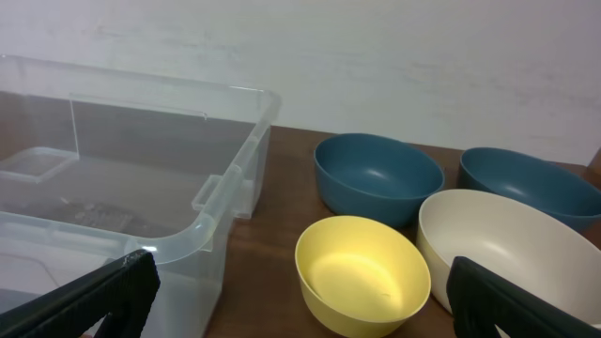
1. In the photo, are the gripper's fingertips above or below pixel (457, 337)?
In the photo, the gripper's fingertips are above pixel (457, 337).
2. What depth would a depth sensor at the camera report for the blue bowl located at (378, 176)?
47.5cm.
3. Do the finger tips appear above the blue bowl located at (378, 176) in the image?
No.
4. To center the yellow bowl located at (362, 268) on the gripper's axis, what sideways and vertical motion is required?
It's 6.5cm to the right and 15.4cm down in the gripper's frame.
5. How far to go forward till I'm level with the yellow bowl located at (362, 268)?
Looks like 17.2cm.
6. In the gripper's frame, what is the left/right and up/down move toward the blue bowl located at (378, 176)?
To center the blue bowl located at (378, 176) on the tool axis, the gripper moves 12.4cm to the right and 13.9cm down.
